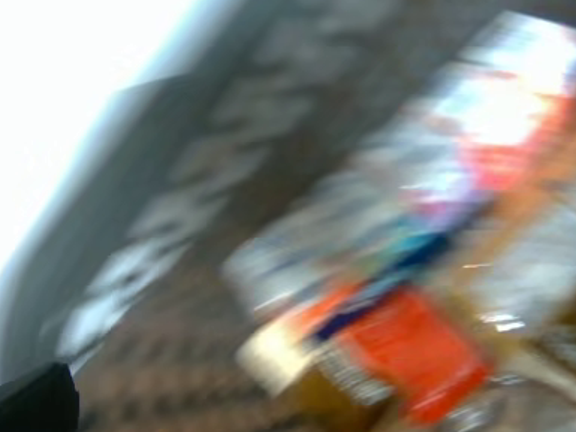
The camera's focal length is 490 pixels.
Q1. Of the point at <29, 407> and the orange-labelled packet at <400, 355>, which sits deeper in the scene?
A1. The orange-labelled packet at <400, 355>.

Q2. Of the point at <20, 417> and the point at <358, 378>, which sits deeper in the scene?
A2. The point at <358, 378>.

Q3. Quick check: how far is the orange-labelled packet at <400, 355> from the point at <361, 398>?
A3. About 0.053 metres.

